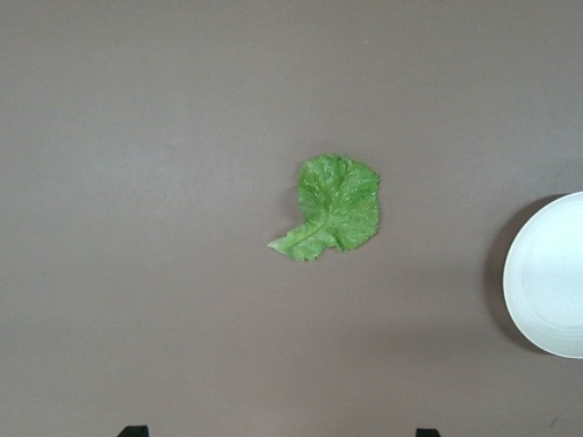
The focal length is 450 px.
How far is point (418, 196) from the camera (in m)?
0.608
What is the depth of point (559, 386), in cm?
64.6
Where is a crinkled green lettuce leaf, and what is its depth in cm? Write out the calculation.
Location: (338, 188)
Opposite edges: (313, 260), (355, 161)
Span in pixels = sqrt((355 - 313)**2 + (260 - 161)**2) = 108 px
Real span ~ 14.1 cm
Depth = focal length * real span / span in pixels = 450 * 14.1 / 108 = 58.8 cm
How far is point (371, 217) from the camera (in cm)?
60.3
